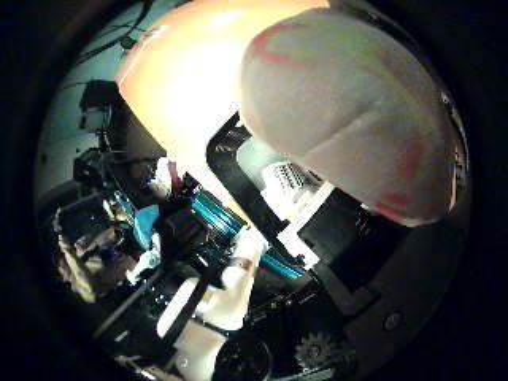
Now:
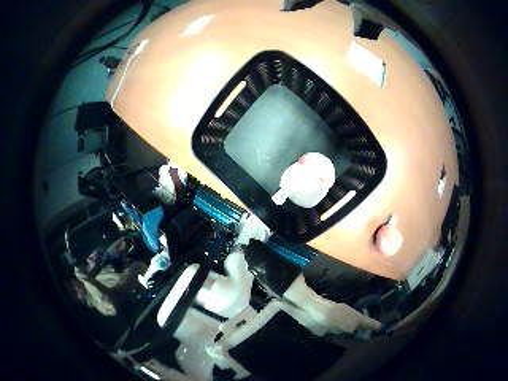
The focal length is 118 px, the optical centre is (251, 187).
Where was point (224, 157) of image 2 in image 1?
[235, 169]
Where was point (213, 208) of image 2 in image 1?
[211, 214]
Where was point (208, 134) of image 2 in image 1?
[224, 143]
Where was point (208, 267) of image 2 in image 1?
[207, 281]
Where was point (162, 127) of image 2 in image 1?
[169, 122]
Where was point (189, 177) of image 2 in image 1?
[187, 174]
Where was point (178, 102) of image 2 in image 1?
[191, 98]
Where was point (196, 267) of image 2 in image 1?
[195, 281]
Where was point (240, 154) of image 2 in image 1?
[251, 167]
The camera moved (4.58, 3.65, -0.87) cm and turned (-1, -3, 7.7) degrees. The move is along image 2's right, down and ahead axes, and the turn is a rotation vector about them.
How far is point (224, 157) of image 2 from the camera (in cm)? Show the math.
Match in image 1: (235, 169)
Lens distortion: small
Without the rotation = (235, 169) rotated by (1, 3, -7.7) degrees = (239, 169)
Disparity in x = 239 - 224 = 15 px
Pixels from centre = 239 - 251 = -12 px
Depth = (focal length * move right - pixels from centre * move ahead) / disparity = (118 * 4.58 - (-12) * (-0.87)) / 15 = (540.44 - 10.44) / 15 = 530 / 15 = 35.3 cm
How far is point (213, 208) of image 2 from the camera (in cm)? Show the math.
Match in image 1: (211, 214)
Lens distortion: small
Without the rotation = (211, 214) rotated by (1, 3, -7.7) degrees = (222, 216)
Disparity in x = 222 - 213 = 9 px, too small to triangulate
Depth ~ 51.2 cm
